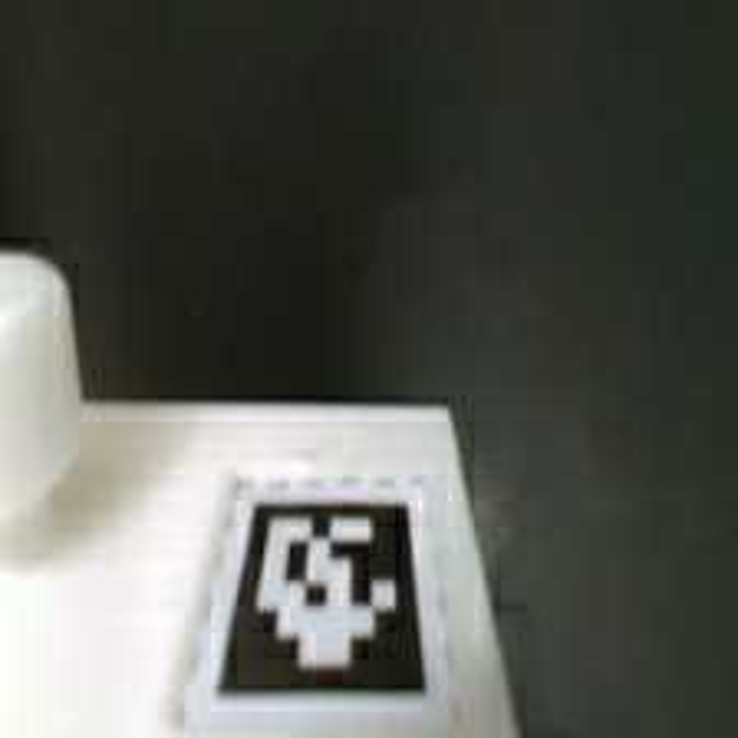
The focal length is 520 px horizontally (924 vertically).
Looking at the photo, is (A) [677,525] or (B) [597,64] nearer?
(B) [597,64]

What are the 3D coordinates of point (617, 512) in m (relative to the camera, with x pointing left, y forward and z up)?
(-0.067, 0.144, -0.023)

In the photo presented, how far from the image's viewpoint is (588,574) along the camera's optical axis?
0.488 feet

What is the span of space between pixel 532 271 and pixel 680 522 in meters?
0.06

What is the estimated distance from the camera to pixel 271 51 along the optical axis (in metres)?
0.12

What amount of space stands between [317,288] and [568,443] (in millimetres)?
70

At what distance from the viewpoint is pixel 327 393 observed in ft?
0.44

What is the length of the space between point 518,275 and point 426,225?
2.4 centimetres

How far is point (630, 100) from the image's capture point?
0.12 m

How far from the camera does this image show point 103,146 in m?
0.12

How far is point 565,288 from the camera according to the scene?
0.13 m

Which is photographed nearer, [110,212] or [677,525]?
[110,212]

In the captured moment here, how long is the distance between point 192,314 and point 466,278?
0.222 feet

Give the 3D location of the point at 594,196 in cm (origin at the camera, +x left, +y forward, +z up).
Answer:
(-5.3, 12.5, 2.2)

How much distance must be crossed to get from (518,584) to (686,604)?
5.0cm

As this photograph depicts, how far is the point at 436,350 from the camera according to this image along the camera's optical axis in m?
0.13

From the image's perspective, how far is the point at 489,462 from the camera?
14.0 centimetres

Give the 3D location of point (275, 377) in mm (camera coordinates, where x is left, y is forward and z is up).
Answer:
(25, 133, -2)

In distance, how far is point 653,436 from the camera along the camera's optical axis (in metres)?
0.14

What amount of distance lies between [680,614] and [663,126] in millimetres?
82
